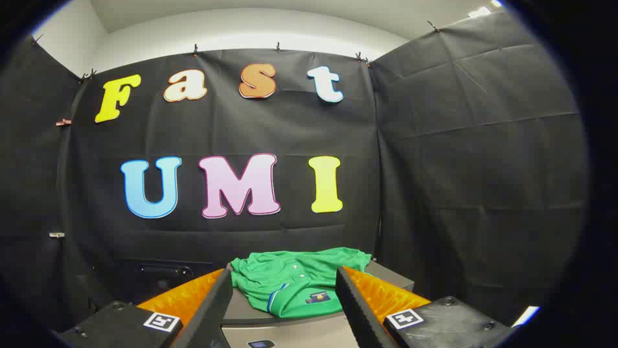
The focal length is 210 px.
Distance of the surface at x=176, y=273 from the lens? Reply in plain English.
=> About 459 millimeters from the camera.
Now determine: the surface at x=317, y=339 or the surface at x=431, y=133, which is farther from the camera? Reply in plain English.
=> The surface at x=431, y=133 sits farther back.
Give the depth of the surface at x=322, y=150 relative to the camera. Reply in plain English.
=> I'd estimate 1031 millimeters.
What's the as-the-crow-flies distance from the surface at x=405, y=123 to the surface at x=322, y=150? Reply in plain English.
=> Approximately 454 millimeters.
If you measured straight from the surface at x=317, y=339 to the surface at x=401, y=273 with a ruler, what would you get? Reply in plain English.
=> About 843 millimeters, straight-line.
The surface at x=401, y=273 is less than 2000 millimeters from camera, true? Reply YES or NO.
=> YES
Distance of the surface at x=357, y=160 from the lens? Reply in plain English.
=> I'd estimate 1078 millimeters.
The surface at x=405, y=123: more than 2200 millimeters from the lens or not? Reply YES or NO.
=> NO
